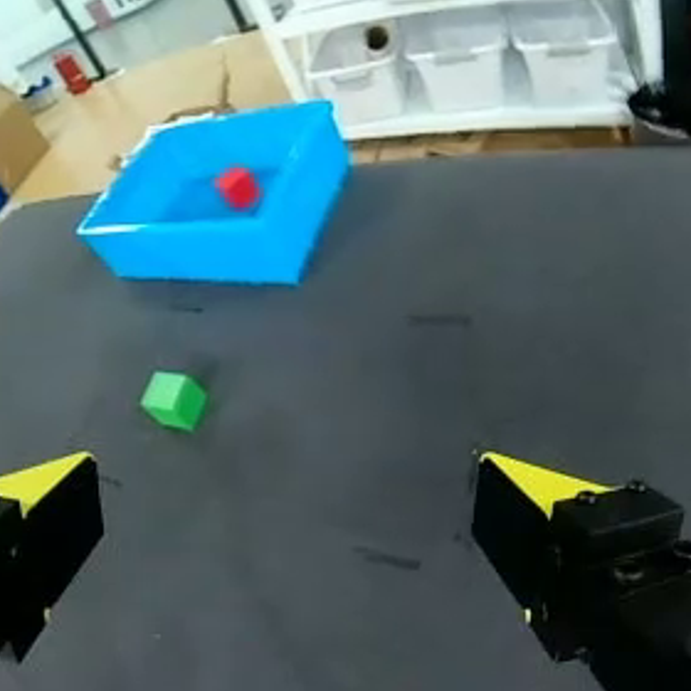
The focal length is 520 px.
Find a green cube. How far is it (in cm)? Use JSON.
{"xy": [176, 401], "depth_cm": 34.3}
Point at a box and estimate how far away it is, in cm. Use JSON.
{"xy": [208, 240], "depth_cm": 40.7}
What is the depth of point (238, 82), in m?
2.62
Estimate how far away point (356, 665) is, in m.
0.21
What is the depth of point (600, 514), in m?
0.07
